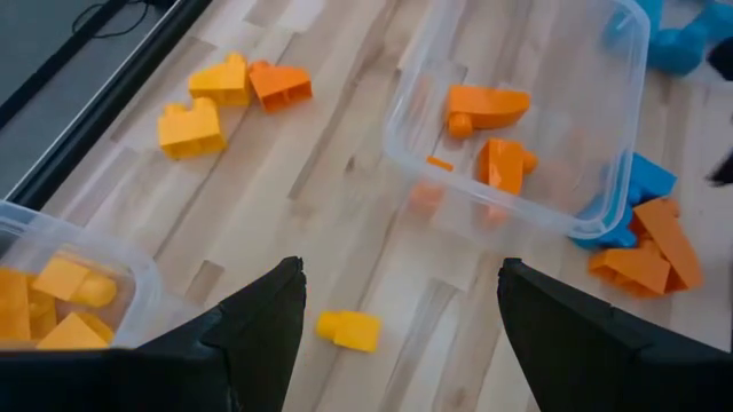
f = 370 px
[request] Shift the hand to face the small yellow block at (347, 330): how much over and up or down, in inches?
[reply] 1.2 to the left, 6.5 down
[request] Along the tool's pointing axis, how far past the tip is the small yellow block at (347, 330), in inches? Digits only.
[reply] 7.2
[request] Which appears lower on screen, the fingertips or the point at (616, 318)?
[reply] the point at (616, 318)
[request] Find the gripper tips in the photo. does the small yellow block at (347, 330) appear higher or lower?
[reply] lower
